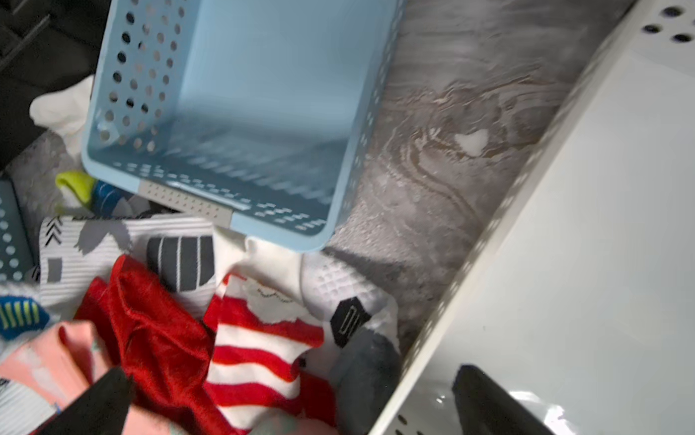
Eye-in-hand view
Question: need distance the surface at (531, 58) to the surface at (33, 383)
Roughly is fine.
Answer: 46 centimetres

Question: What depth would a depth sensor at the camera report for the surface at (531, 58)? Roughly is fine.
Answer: 25 centimetres

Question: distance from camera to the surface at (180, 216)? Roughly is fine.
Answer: 26 centimetres

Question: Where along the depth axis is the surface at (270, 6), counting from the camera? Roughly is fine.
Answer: 28 centimetres

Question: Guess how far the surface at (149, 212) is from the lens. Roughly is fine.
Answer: 28 centimetres

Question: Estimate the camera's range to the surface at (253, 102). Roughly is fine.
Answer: 28 centimetres

